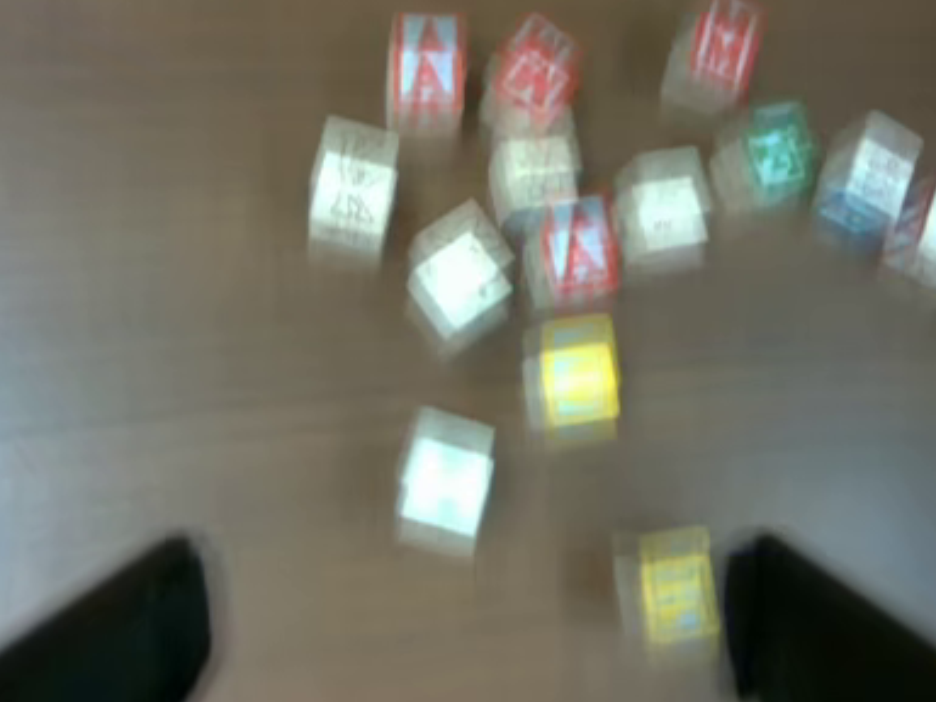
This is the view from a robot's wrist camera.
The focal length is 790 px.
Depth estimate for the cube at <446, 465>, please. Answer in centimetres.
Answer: 29.6 centimeters
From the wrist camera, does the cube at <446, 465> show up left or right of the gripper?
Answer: Left
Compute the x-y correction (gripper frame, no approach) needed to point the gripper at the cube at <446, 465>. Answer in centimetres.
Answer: Left 1.2 centimeters, down 11.5 centimeters
